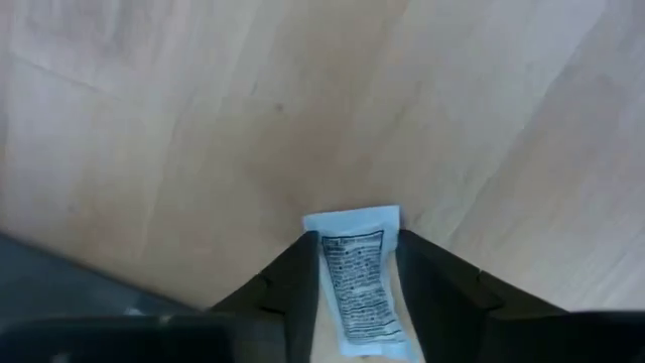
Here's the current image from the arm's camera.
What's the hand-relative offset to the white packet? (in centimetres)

Right: 0.0 centimetres, up: 0.8 centimetres and back: 0.7 centimetres

